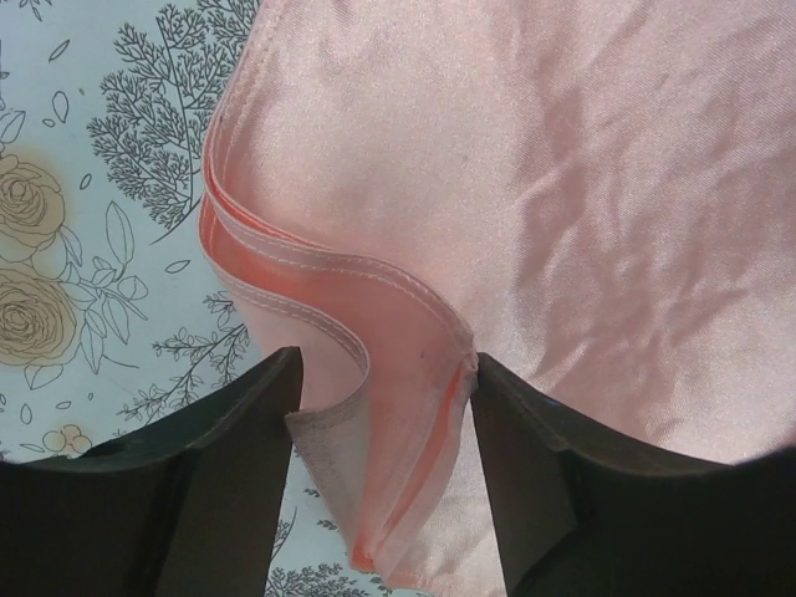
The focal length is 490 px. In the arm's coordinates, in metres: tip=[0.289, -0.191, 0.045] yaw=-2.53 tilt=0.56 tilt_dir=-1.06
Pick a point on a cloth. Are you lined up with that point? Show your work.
Cloth: at (545, 185)
Spot straight below the gripper: (381, 341)
Offset right in the picture ≈ 0.053 m
Offset up in the picture ≈ 0.051 m
Picture right, in the arm's axes = (cos(yaw), sin(yaw)) = (cos(-2.53), sin(-2.53)) = (-0.819, -0.574)
Picture up, in the arm's axes = (-sin(yaw), cos(yaw)) = (0.574, -0.819)
Move = offset right * picture right + offset up * picture up = 0.053 * (-0.819, -0.574) + 0.051 * (0.574, -0.819) = (-0.014, -0.072) m
New position = tip + move = (0.289, -0.191) + (-0.014, -0.072) = (0.275, -0.263) m
Distance to move = sqrt((-0.014)^2 + (-0.072)^2) = 0.073 m
Lined up (within 0.02 m)? 0.073 >= 0.02, so no
